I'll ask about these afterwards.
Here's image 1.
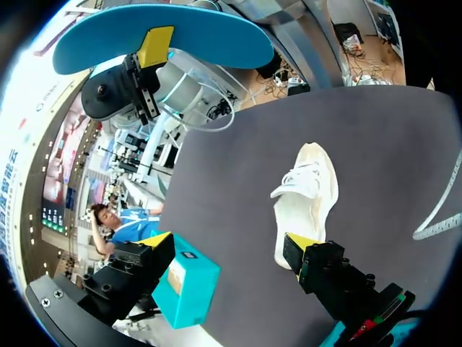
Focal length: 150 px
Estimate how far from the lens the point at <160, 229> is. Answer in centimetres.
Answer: 88.1
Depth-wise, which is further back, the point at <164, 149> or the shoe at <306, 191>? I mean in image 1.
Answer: point at <164, 149>
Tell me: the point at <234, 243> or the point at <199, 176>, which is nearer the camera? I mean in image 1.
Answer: point at <234, 243>
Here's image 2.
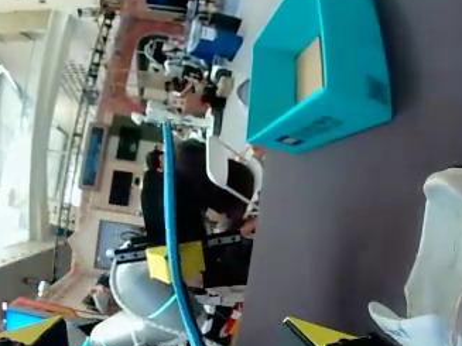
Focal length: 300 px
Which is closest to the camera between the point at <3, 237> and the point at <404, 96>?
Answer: point at <404, 96>
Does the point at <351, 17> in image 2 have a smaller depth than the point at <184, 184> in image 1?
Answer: Yes.
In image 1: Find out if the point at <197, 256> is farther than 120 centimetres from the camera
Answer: No.
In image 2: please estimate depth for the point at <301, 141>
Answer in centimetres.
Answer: 65.7
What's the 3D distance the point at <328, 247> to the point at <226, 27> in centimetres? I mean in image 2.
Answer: 484.3
